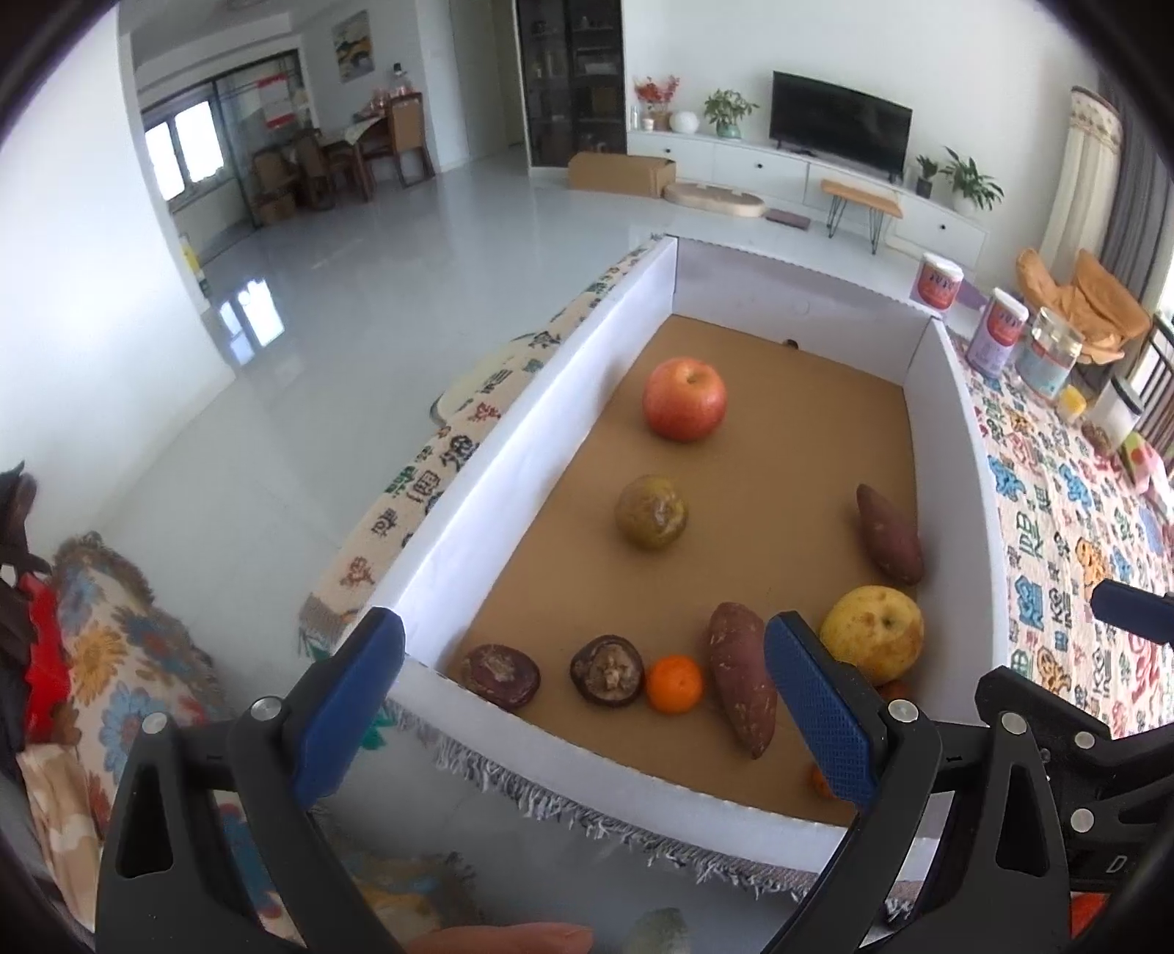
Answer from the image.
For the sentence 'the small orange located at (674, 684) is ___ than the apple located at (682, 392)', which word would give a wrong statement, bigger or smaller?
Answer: bigger
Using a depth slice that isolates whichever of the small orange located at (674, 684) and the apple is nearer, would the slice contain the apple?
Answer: no
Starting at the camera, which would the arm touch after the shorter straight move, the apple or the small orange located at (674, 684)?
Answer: the small orange
